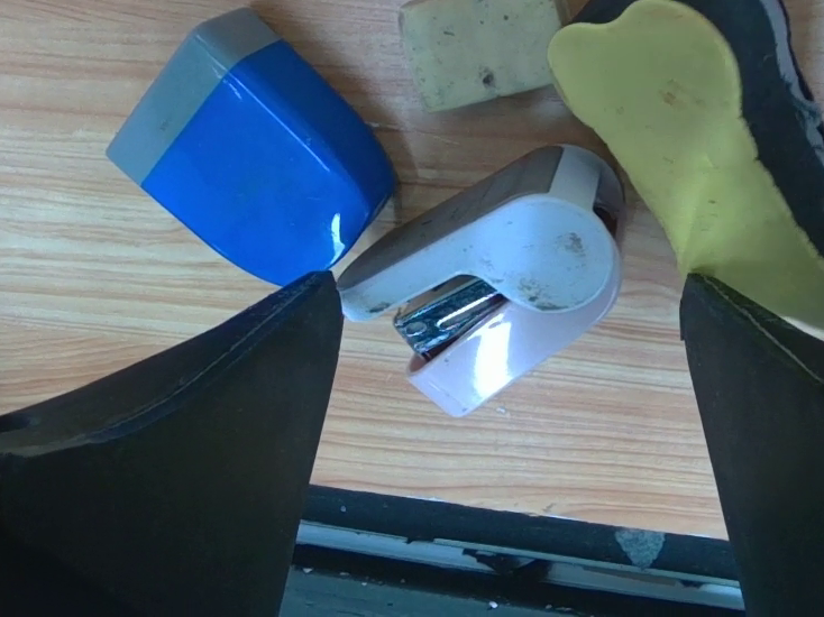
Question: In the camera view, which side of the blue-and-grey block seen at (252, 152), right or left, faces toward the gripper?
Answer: right

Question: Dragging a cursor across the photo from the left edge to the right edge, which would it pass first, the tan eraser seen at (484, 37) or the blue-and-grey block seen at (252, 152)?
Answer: the blue-and-grey block

